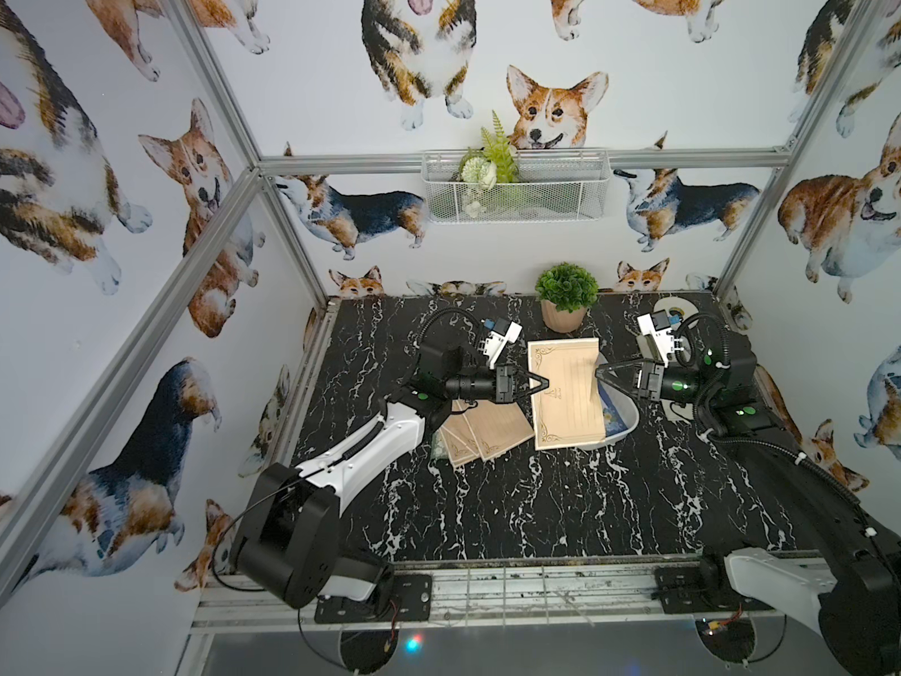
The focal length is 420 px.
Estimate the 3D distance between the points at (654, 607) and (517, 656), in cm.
25.5
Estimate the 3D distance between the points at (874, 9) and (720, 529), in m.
0.988
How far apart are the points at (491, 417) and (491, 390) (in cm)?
29.2
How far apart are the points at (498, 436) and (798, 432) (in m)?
0.696
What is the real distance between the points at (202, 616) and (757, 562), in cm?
92.7
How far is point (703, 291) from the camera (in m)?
1.272
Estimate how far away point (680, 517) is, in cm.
84.5
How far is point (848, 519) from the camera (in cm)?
45.0
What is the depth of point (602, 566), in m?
0.794
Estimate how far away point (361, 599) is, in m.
0.621
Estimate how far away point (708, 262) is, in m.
1.198
